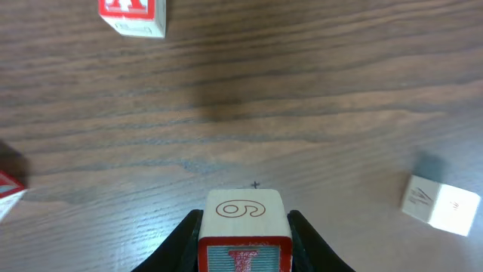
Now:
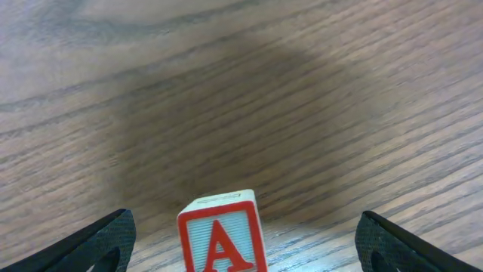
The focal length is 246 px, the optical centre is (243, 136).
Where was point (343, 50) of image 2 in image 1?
out of view
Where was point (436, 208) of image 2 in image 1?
[289, 42]
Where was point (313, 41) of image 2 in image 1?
out of view
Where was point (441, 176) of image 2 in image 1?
[298, 22]
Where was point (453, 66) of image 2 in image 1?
out of view
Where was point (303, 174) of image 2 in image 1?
out of view
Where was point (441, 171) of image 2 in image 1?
[299, 19]
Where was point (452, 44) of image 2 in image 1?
out of view
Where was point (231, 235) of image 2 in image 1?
out of view
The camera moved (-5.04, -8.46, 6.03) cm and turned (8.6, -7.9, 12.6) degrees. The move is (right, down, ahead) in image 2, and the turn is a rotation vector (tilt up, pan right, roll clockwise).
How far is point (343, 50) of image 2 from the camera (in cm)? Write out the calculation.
Match in image 1: out of view, so can't triangulate
Depth by eye ≈ 12.7 cm
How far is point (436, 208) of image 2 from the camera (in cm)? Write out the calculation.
Match in image 1: (289, 42)
Lens distortion: small
With the camera's turn undone = (289, 42) rotated by (-8.6, 7.9, -12.6) degrees = (304, 69)
Parallax in y = 69 - 208 = -139 px
Pixels from centre = 69 - 136 = -67 px
Depth = (focal length * move down - pixels from centre * move ahead) / parallax = (246 * (-8.46) - (-67) * 6.03) / (-139) = (-2081.16 - (-404.01)) / (-139) = -1677.15 / (-139) = 12.1 cm
